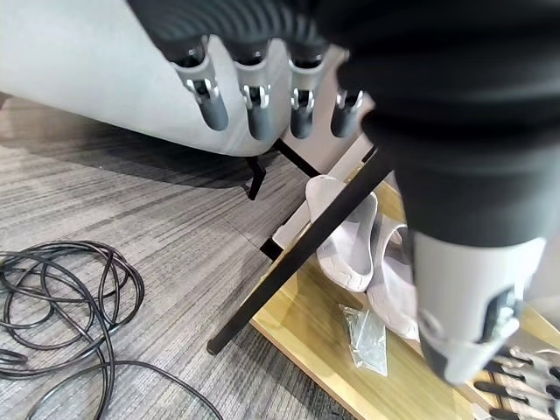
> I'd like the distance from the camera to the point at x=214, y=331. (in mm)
514
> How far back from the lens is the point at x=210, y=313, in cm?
53.3
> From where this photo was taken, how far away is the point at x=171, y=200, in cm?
69.2
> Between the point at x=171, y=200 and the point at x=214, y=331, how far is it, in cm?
35.5
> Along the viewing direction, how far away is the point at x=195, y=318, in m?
0.509
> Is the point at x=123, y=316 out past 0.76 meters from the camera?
no
